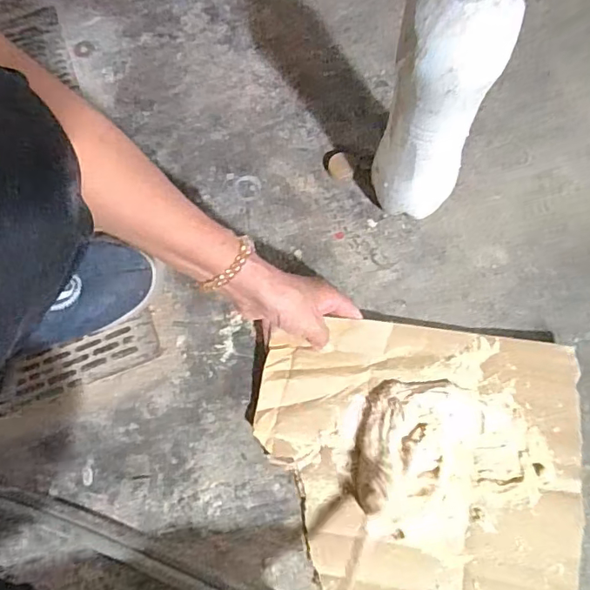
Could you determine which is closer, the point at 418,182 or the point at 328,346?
the point at 418,182

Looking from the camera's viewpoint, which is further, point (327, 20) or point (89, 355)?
point (327, 20)

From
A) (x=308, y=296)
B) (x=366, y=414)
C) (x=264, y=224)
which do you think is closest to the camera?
(x=308, y=296)

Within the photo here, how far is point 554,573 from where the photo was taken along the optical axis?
428mm

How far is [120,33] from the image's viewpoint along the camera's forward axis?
1.970 feet

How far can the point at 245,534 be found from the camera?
1.521ft

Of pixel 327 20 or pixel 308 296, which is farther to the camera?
pixel 327 20

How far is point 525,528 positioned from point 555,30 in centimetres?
55.7

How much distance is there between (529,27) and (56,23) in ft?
1.851

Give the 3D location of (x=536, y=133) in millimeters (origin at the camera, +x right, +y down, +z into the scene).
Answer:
(272, -182, 543)

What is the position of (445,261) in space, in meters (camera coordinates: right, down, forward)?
(0.155, -0.035, 0.513)

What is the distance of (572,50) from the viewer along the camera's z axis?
0.577 meters

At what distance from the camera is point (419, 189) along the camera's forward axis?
0.443 meters

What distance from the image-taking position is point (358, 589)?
43.6 centimetres

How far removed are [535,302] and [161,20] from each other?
1.770 feet

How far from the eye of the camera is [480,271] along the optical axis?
1.663ft

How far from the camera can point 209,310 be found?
20.27 inches

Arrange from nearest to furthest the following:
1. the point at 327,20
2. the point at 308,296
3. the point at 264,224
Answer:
the point at 308,296 < the point at 264,224 < the point at 327,20

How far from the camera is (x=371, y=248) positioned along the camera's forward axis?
0.519 m

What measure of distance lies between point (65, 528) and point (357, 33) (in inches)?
23.37

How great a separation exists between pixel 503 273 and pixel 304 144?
253mm

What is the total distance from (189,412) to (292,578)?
6.64 inches

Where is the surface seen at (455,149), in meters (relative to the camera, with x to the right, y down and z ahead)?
(0.133, -0.121, 0.406)
